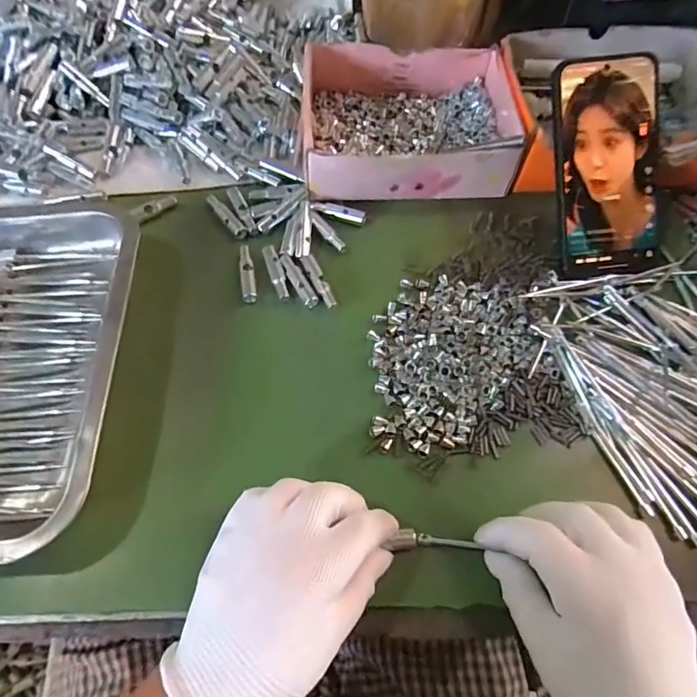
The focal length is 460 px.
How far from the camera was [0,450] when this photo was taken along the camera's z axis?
0.313m

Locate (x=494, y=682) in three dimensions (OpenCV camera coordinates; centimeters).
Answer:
(10.6, 24.3, 33.6)

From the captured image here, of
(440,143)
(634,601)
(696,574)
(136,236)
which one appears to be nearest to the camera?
(634,601)

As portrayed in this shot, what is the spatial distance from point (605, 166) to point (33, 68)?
510 millimetres

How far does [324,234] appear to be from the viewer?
38.3 cm

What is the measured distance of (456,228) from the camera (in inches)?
15.58

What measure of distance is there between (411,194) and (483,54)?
0.153 meters

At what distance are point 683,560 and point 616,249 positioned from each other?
0.222 meters

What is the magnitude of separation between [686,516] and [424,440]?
16.5cm

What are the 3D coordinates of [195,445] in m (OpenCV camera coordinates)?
(-0.106, 0.067, 0.320)

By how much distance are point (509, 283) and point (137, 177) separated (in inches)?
13.54

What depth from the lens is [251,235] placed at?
39.2cm

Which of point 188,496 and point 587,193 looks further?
point 587,193

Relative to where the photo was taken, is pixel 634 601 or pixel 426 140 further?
pixel 426 140

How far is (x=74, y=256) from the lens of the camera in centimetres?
38.3

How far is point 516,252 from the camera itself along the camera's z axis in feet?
1.249

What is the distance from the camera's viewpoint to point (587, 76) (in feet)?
1.120

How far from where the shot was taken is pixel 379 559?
264mm

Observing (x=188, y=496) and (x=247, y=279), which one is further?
(x=247, y=279)

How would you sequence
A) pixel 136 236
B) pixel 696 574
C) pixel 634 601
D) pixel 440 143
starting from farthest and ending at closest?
pixel 440 143
pixel 136 236
pixel 696 574
pixel 634 601

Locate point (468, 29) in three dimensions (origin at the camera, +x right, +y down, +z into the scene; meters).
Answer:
(0.113, -0.301, 0.437)

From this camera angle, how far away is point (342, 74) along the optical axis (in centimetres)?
43.3

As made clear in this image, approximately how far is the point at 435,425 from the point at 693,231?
0.929ft
